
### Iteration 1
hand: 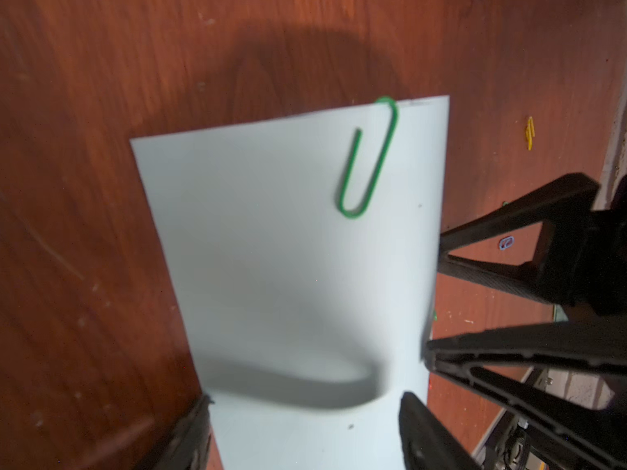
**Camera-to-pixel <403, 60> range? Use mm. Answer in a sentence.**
The camera sees pixel <403, 60> at a depth of 123 millimeters.

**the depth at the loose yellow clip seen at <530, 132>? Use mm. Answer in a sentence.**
Relative to the camera, the loose yellow clip seen at <530, 132> sits at a depth of 231 millimeters.

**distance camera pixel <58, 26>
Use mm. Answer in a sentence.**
The range from the camera to pixel <58, 26> is 59 millimeters.


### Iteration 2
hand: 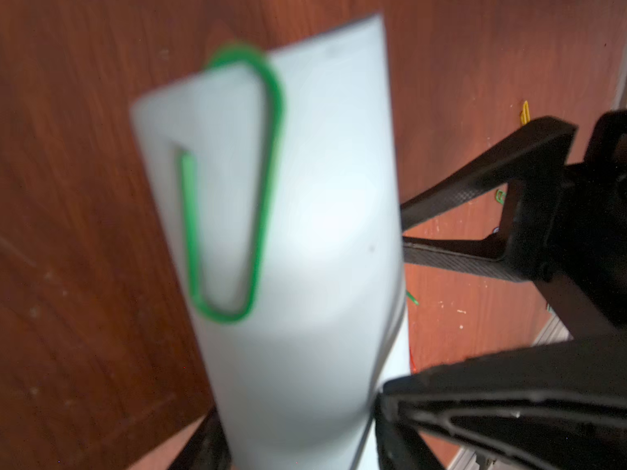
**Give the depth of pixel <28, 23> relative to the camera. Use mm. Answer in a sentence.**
The distance from the camera to pixel <28, 23> is 55 millimeters.

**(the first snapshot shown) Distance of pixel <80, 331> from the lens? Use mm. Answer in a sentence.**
Pixel <80, 331> appears at a camera distance of 68 millimeters.

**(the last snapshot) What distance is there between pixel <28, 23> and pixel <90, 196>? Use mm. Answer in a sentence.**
Measured in 3D, the distance from pixel <28, 23> to pixel <90, 196> is 33 millimeters.

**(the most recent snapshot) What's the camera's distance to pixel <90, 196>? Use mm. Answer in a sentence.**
The estimated depth of pixel <90, 196> from the camera is 65 millimeters.

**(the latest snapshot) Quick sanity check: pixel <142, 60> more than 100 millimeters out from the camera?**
No

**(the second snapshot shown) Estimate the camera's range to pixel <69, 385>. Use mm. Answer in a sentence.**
Pixel <69, 385> sits 68 millimeters from the camera.

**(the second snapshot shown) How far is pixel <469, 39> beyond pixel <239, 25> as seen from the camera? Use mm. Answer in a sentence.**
Subtracting the depth of pixel <239, 25> from that of pixel <469, 39> gives 75 millimeters.

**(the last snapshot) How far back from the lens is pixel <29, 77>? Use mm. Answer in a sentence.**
The depth at pixel <29, 77> is 56 millimeters.

